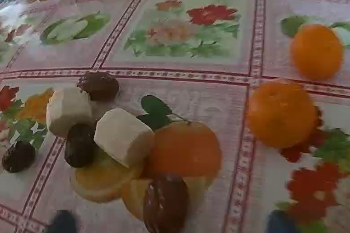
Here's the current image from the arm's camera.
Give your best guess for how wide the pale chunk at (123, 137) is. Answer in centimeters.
3.4 centimeters.
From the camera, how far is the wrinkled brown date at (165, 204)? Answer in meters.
0.125 meters.
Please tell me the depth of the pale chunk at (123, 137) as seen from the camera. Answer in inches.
5.6 inches.
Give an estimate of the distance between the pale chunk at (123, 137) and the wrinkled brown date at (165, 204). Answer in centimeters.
4.2 centimeters.
